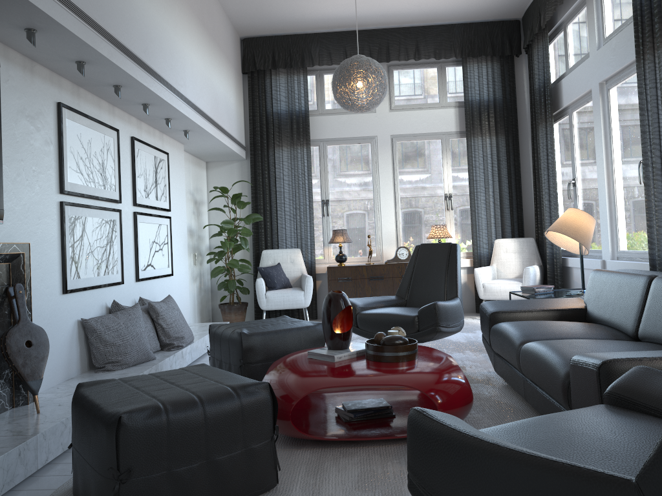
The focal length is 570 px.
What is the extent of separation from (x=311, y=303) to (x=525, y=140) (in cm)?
309

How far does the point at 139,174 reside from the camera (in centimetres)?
439

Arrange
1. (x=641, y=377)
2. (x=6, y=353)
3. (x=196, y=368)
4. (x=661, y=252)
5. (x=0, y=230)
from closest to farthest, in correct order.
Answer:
(x=641, y=377)
(x=196, y=368)
(x=6, y=353)
(x=0, y=230)
(x=661, y=252)

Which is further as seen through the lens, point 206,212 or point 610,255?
point 206,212

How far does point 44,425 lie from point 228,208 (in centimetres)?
449

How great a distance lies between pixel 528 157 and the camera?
6562 millimetres

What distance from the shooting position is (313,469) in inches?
84.4

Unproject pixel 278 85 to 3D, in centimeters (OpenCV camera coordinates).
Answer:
(-61, -162, 663)

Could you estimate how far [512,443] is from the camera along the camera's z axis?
1.31 meters

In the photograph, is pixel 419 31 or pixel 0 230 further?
pixel 419 31

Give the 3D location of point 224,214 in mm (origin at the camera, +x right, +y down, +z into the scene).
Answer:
(-1249, -129, 6728)

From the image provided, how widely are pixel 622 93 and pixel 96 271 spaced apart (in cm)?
409

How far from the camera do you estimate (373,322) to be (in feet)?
12.9

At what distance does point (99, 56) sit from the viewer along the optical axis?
3.01 metres

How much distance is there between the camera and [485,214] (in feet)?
21.2

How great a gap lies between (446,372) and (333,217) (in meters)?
4.32

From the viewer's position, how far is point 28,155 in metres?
2.94

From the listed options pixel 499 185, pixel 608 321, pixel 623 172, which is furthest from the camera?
pixel 499 185

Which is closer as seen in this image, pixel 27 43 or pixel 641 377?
pixel 641 377

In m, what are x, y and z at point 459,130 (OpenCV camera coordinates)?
(1.49, -1.09, 6.61)

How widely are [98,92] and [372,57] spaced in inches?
142

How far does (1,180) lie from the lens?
2.51 metres

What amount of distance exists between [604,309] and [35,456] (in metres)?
2.81
